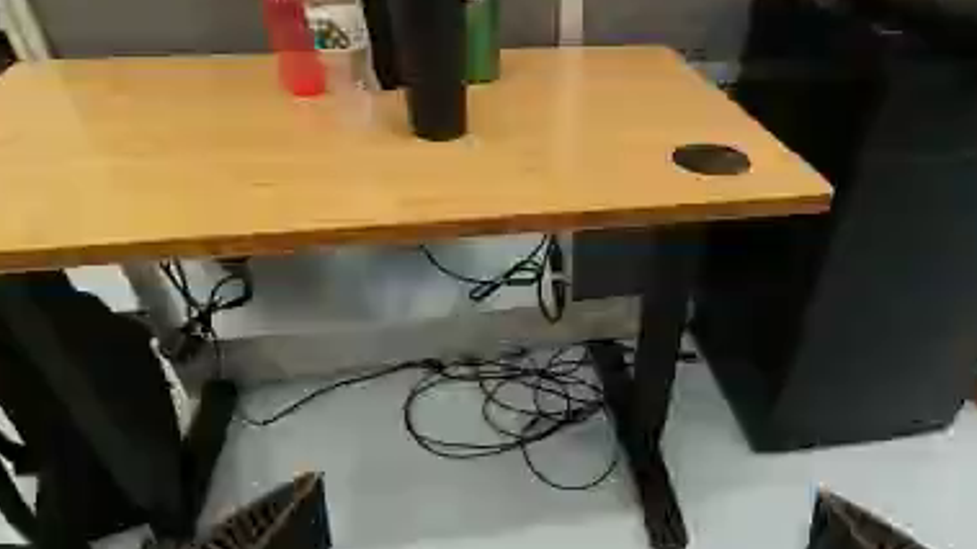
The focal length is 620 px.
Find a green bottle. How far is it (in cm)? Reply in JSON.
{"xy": [483, 1], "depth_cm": 84.8}
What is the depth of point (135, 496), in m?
0.999
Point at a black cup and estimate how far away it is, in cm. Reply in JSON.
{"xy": [431, 68], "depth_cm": 69.1}
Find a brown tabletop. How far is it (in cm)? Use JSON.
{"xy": [106, 145], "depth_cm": 70.6}
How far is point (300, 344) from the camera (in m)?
1.372
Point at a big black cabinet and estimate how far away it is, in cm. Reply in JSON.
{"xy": [929, 235], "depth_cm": 98.4}
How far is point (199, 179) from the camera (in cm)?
64.4
